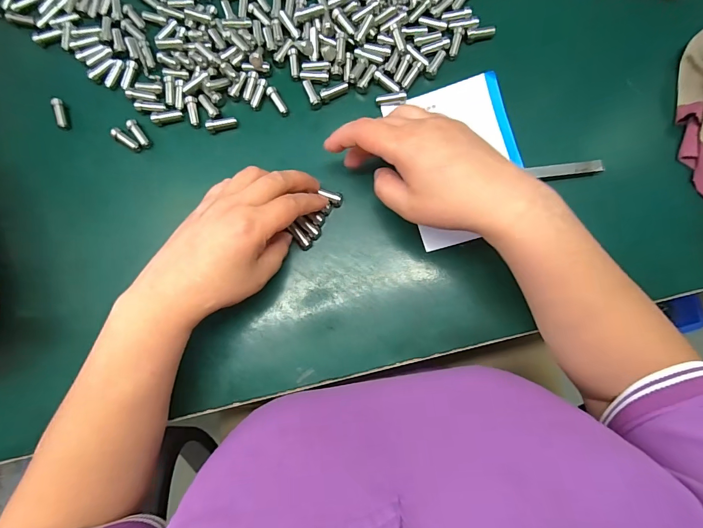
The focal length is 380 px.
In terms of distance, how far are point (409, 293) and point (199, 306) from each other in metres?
0.164

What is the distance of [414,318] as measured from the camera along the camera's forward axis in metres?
0.316

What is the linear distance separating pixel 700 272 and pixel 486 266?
17.9 cm

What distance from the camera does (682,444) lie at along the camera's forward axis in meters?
0.216

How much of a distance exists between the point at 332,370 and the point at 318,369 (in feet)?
0.038

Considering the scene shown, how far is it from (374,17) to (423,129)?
6.64 inches

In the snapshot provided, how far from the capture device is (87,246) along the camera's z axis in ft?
1.055

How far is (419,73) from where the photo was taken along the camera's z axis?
343mm

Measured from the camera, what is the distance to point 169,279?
9.74 inches

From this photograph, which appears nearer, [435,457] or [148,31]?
[435,457]

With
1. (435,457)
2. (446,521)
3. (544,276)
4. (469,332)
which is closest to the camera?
(446,521)

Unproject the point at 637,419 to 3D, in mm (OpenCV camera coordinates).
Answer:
(185, 100, 245)

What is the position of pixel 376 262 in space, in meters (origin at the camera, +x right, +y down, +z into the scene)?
(0.021, -0.001, 0.324)

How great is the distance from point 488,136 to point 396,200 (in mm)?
132

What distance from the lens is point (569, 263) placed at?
0.244 meters

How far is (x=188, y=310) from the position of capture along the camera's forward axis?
0.249m

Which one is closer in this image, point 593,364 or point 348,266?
point 593,364

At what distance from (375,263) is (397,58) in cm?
18.8

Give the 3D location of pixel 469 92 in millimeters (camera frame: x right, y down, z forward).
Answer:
(106, -154, 341)

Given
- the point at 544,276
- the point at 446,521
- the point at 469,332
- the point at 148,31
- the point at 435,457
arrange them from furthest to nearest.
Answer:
1. the point at 148,31
2. the point at 469,332
3. the point at 544,276
4. the point at 435,457
5. the point at 446,521

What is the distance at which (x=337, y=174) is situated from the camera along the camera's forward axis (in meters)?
0.343

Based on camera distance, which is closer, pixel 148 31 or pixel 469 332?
pixel 469 332

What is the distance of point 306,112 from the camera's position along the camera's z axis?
348mm
